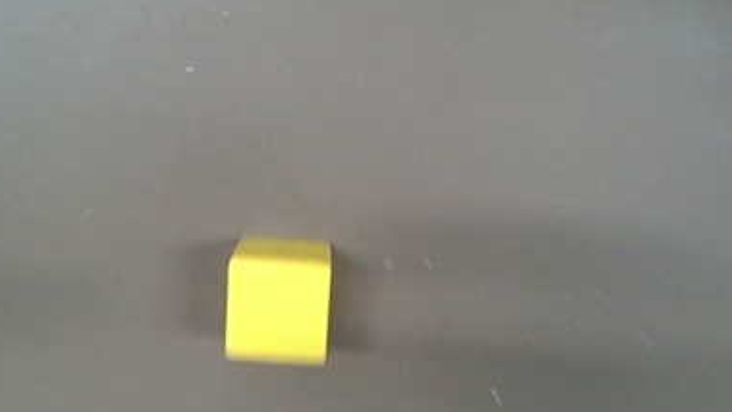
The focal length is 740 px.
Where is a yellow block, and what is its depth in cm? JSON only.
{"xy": [279, 278], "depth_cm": 35.2}
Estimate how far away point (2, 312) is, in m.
0.414
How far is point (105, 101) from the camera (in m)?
0.396
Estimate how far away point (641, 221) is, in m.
0.402
